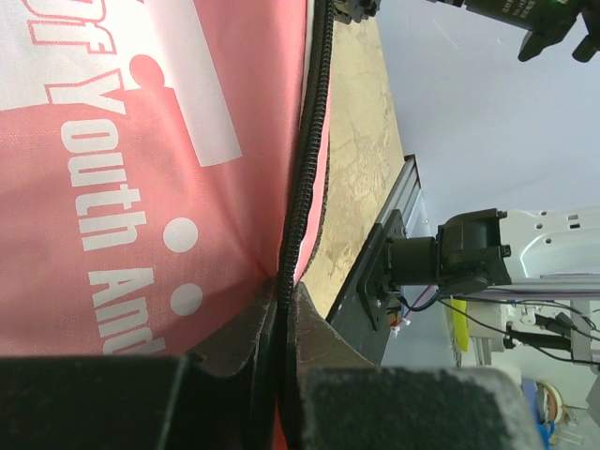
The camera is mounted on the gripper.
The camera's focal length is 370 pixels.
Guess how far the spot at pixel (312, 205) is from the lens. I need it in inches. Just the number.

4.6

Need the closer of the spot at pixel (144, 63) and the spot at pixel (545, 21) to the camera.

spot at pixel (144, 63)

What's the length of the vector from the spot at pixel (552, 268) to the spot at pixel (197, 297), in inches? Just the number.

15.1

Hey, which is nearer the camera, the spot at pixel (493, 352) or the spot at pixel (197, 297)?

spot at pixel (197, 297)

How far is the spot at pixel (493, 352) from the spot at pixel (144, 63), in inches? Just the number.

59.2

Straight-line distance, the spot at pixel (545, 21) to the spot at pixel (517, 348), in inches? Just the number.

55.2

